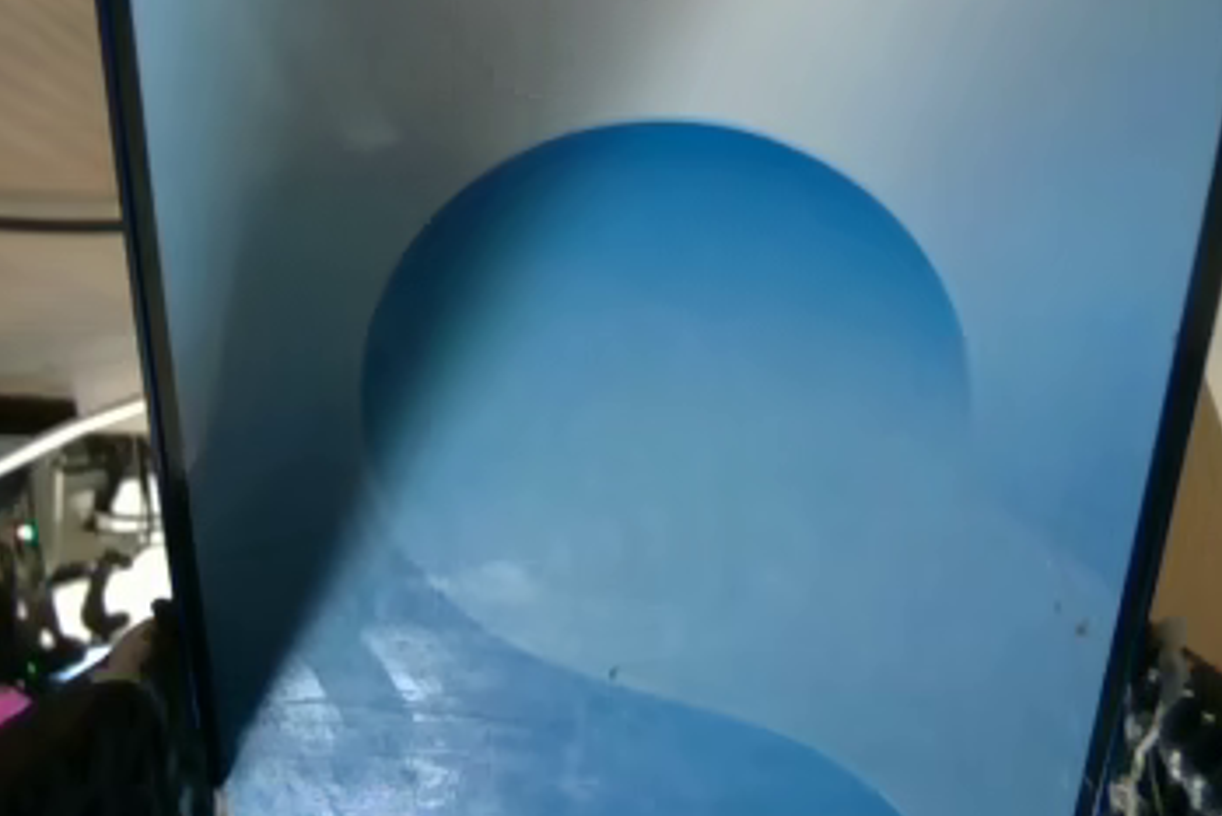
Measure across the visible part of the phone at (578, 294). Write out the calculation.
Physical size ≈ 7.4 cm
Edge pixels: (138, 294), (1216, 294)
Size in pixels = 1216 - 138 = 1078 px
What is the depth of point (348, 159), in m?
0.075
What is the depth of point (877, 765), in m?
0.090
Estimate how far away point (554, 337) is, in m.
0.079
